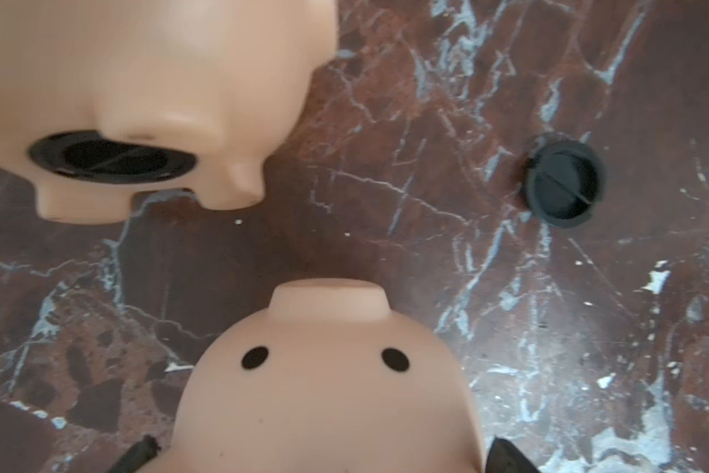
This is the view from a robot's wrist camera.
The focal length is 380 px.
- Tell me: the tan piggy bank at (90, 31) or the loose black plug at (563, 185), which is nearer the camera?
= tan piggy bank
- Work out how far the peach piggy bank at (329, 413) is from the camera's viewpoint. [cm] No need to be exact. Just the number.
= 9
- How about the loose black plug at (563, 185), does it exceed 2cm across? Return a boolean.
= True
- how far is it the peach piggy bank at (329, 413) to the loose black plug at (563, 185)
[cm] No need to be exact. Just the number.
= 15
